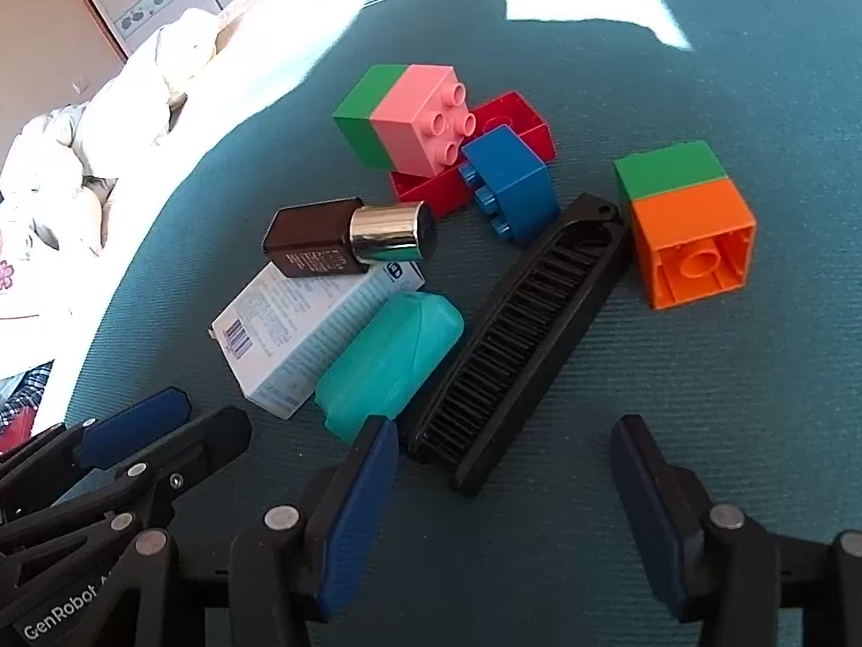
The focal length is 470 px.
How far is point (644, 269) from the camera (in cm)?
13.5
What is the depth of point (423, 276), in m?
0.17
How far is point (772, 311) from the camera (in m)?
0.13
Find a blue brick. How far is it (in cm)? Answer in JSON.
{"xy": [509, 180], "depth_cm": 14.6}
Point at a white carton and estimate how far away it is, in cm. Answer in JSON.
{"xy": [283, 329], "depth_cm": 14.9}
